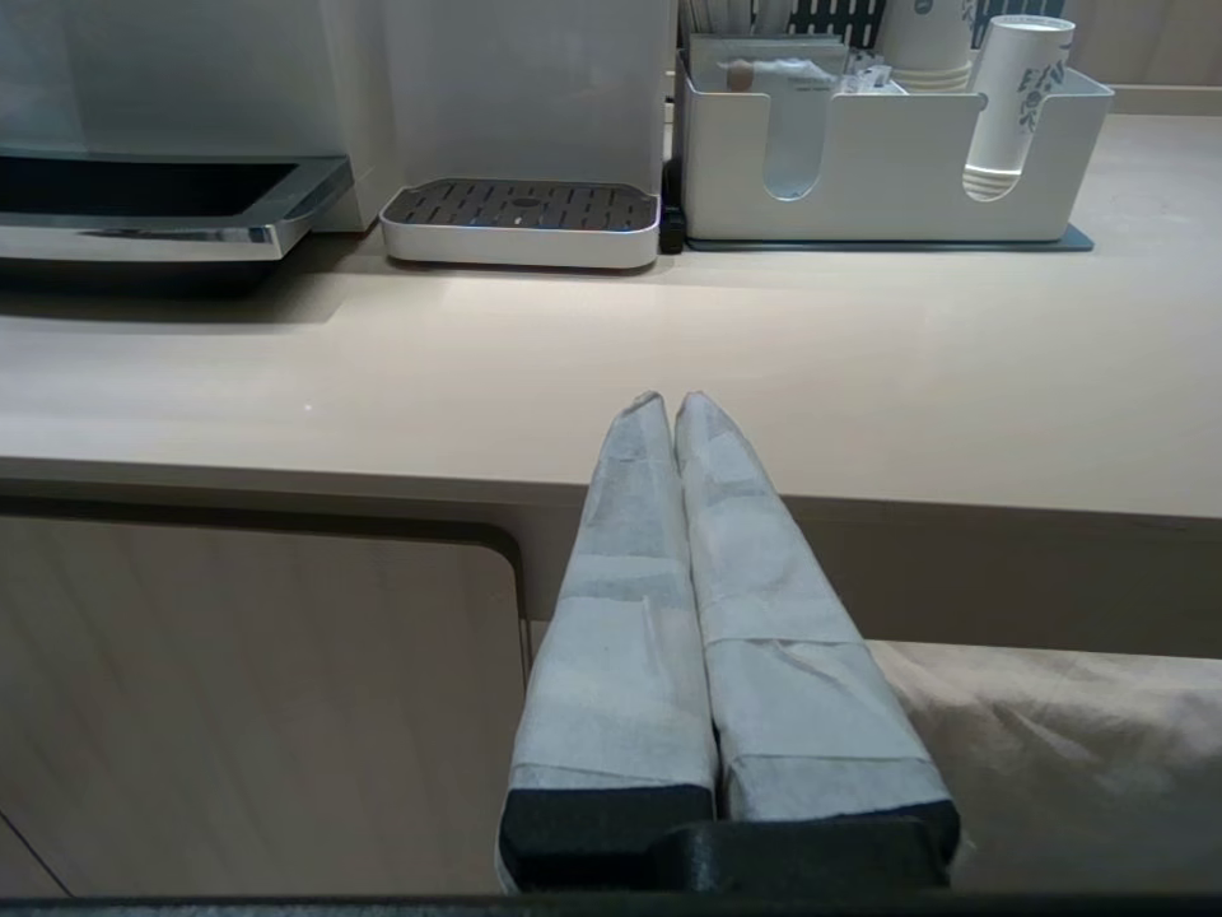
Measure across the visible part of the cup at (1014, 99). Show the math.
True size ≈ 4.5 cm
Edge pixels: (972, 90), (1041, 105)
Size in the image = √((1041 − 972)² + (105 − 90)²) = 71 px
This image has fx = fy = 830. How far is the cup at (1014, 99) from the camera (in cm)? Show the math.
Distance from the camera = focal length × true size / size in the image = 830 × 4.5 / 71 = 52.6 cm
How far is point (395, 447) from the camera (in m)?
0.392
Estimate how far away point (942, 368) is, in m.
0.451
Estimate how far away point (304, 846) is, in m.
0.598
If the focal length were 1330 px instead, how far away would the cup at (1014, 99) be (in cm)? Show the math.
Distance from the camera = focal length × true size / size in the image = 1330 × 4.5 / 71 = 84.3 cm
